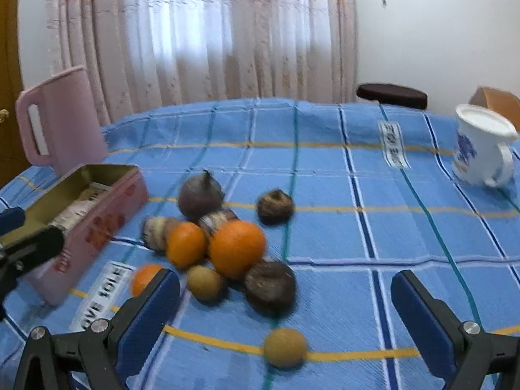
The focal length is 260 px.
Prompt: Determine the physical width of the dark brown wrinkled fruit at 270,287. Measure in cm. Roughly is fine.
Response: approx. 4 cm

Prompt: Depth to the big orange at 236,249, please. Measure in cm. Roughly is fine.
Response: approx. 18 cm

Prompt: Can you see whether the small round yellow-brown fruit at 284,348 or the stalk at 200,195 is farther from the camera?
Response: the stalk

